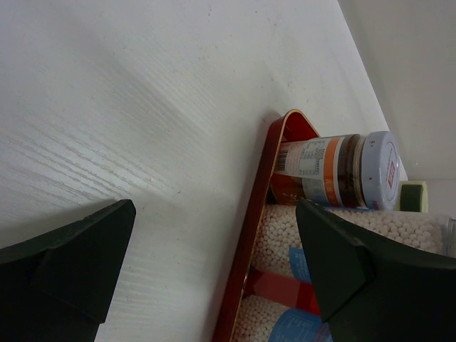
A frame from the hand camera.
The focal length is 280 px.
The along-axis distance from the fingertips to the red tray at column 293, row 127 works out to 131 millimetres.
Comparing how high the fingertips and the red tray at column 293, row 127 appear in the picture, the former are lower.
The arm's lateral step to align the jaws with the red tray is 76 millimetres to the right.
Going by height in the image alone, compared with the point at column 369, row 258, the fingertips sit higher.
